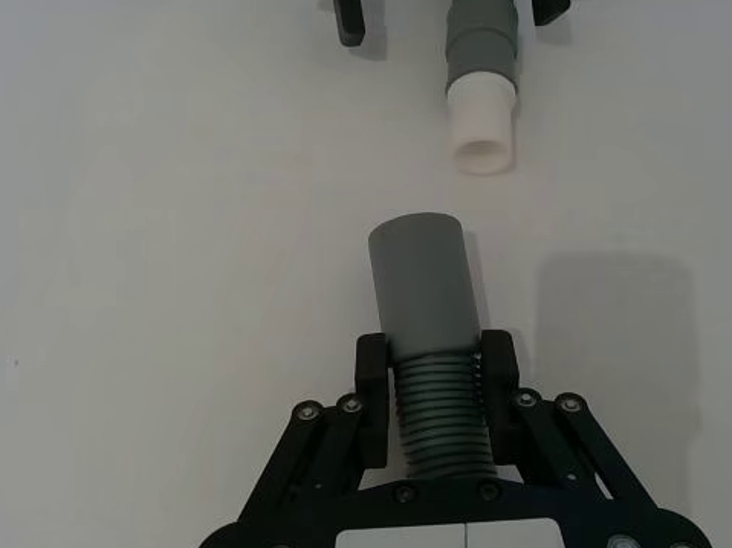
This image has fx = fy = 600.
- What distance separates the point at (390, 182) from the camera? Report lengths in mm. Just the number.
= 199
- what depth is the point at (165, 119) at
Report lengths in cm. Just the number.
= 22
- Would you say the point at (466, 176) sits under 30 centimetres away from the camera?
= Yes.
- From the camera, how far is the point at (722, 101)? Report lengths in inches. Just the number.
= 8
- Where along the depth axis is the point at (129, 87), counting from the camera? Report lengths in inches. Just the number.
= 9
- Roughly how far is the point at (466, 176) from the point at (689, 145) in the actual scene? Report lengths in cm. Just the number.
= 8
